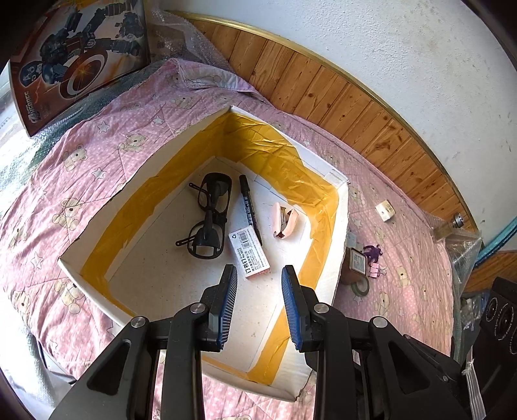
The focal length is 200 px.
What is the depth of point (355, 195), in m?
0.50
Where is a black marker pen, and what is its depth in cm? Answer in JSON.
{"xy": [245, 188], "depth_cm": 34.0}
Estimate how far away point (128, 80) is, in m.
0.37
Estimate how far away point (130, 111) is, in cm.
32.6
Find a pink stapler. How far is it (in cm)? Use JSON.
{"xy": [284, 220], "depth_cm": 32.9}
